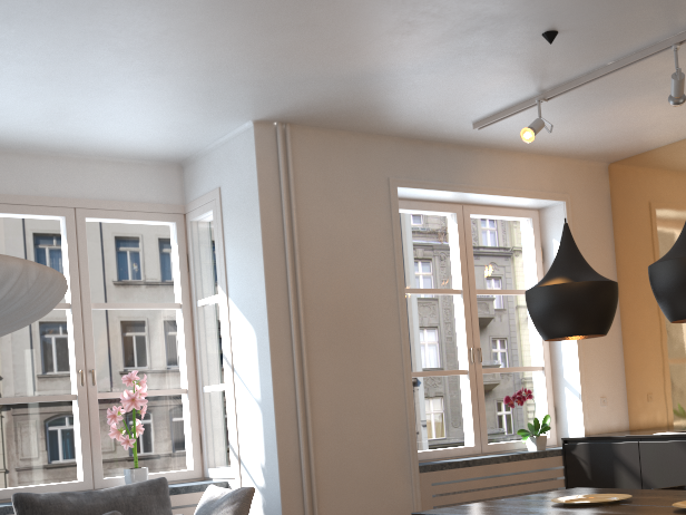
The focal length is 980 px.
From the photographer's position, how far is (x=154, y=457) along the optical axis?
175 feet

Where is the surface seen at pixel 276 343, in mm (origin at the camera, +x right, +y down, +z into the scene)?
(-363, 472, 5389)

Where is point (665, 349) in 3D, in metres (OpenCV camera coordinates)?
(2.19, 0.62, 6.60)

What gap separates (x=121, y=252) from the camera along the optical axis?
55.6 metres

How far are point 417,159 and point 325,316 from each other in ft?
3.97

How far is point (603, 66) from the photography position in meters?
5.06

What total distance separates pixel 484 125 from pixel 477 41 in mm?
1280

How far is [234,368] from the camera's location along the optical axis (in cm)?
571

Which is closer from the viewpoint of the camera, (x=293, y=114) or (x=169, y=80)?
(x=169, y=80)

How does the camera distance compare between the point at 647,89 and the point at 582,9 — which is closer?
the point at 582,9

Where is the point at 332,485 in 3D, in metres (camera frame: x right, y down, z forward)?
(-0.06, 1.27, 5.42)

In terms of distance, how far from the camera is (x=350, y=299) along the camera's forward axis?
18.7 ft

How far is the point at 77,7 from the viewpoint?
3991 millimetres

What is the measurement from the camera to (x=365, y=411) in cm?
563

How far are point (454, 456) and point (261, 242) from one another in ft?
6.36

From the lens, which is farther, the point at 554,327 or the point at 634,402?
the point at 634,402

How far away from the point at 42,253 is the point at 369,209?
5175 centimetres

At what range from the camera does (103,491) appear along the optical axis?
16.8 ft

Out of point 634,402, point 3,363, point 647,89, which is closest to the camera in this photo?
point 647,89

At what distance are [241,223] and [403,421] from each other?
58.6 inches

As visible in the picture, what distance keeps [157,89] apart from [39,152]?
124 cm

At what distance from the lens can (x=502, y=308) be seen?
2439 inches

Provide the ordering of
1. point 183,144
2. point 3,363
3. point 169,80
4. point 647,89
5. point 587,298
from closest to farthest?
point 587,298, point 169,80, point 647,89, point 183,144, point 3,363
